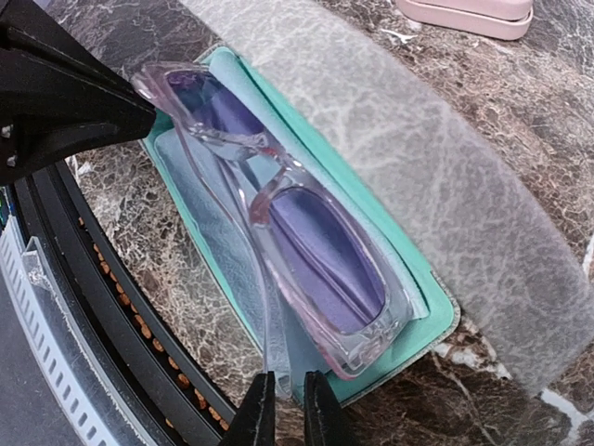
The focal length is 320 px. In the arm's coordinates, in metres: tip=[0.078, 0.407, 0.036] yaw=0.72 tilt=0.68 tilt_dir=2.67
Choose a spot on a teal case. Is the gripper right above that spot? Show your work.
Teal case: at (421, 334)
Spot straight below the gripper: (289, 385)
Error right in the picture ~ 0.043 m
Error up in the picture ~ 0.016 m
Picture right, in the arm's axes = (cos(yaw), sin(yaw)) = (cos(0.72), sin(0.72)) = (0.752, 0.659)
Picture up, in the arm's axes = (-sin(yaw), cos(yaw)) = (-0.659, 0.752)
Move = error right * picture right + error up * picture up = 0.043 * (0.752, 0.659) + 0.016 * (-0.659, 0.752) = (0.022, 0.040) m
Target = tip + move = (0.078, 0.407) + (0.022, 0.040) = (0.100, 0.447) m
Distance to move = sqrt(0.022**2 + 0.040**2) = 0.046 m
Lined up (within 0.02 m)? 0.046 >= 0.02, so no
